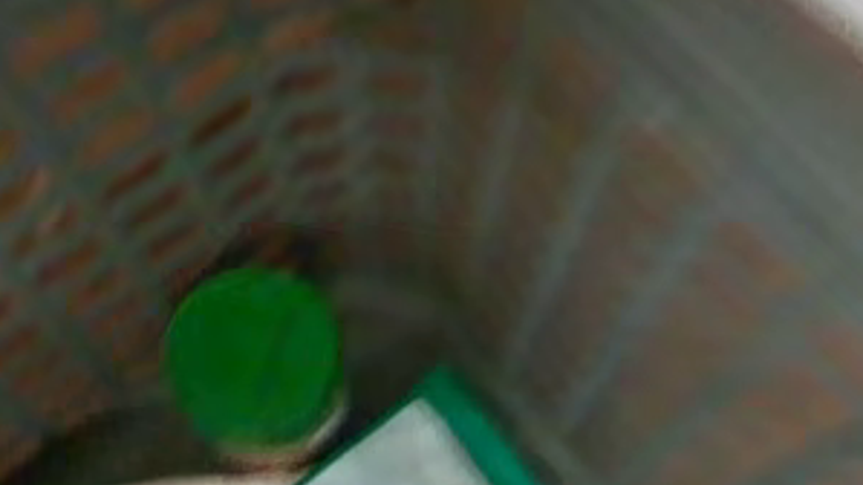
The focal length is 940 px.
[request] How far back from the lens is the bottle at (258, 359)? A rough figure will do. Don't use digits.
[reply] Thirty-six centimetres
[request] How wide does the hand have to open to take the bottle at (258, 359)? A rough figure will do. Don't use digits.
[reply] Seven centimetres
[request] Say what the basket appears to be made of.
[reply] Grey plastic
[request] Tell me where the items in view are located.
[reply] They are inside a basket with slotted sides.
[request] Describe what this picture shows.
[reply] A blurry view into a grey slotted basket shows a round green cap and the corner of a green-and-white item near the bottom of the frame.
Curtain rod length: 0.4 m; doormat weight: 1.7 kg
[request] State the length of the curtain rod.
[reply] 0.4 m
